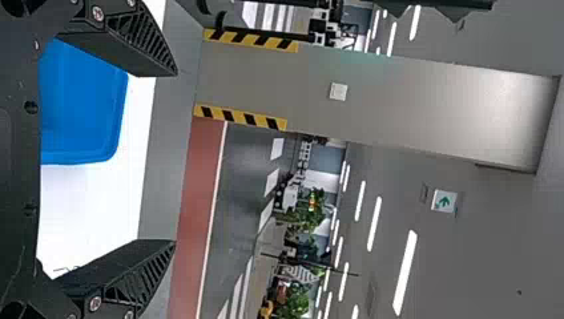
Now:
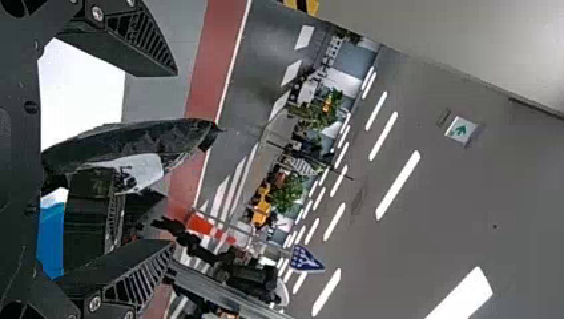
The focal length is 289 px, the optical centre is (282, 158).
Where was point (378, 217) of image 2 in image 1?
[397, 311]
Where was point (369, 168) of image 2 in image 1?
[370, 259]
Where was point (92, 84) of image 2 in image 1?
[114, 228]
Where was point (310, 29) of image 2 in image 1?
[281, 141]
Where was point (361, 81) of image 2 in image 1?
[338, 176]
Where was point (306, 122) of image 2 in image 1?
[296, 226]
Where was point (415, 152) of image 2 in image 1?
[411, 232]
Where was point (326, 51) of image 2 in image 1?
[299, 156]
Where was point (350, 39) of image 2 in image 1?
[318, 141]
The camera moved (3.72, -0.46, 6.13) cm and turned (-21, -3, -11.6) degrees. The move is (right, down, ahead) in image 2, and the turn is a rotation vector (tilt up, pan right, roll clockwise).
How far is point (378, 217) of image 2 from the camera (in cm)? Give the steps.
Match in image 1: (397, 311)
Lens distortion: small
With the camera's turn undone = (397, 311) rotated by (21, 3, 11.6) degrees = (380, 214)
Shift in y = 214 − 217 = -3 px, too small to triangulate
Depth by eye ≈ 459.6 cm
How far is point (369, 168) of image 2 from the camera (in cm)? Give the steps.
Match in image 1: (370, 259)
Lens distortion: small
With the camera's turn undone = (370, 259) rotated by (21, 3, 11.6) degrees = (370, 167)
Shift in x = 370 − 369 = 1 px, too small to triangulate
Depth by eye ≈ 616.4 cm
